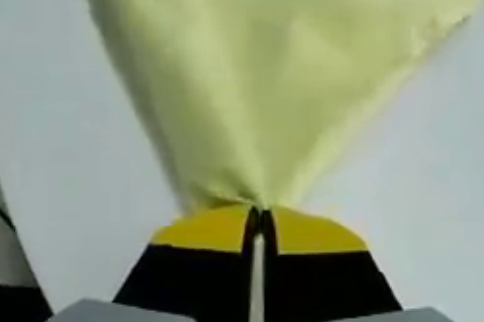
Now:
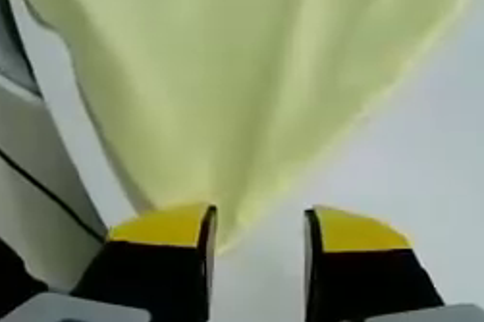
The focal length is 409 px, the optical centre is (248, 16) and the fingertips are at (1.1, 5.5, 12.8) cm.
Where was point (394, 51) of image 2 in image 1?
[397, 55]
